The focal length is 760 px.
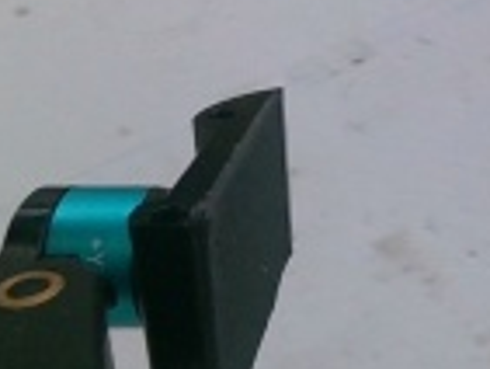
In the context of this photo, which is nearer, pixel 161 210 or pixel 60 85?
pixel 161 210

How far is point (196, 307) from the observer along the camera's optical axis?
0.079 meters

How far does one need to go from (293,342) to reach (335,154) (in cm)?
7.8

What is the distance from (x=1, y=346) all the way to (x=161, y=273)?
0.016m

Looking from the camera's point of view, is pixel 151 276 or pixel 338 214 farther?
pixel 338 214

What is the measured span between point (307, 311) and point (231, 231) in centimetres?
14.2

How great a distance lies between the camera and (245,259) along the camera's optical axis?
0.088 metres

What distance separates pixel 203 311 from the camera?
0.079m

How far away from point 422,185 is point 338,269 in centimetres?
4.6

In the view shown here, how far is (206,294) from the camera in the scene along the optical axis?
0.079 meters

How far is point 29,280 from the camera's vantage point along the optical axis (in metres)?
0.076

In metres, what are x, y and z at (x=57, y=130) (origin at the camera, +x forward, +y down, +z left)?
(0.290, -0.020, 0.065)

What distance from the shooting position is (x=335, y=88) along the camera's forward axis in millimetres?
295

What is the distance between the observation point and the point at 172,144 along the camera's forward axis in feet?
0.917

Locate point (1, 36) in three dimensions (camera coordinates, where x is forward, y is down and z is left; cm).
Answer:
(33.9, -6.2, 9.8)

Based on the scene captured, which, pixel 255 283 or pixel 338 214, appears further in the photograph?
pixel 338 214

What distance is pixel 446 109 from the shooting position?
0.918 feet
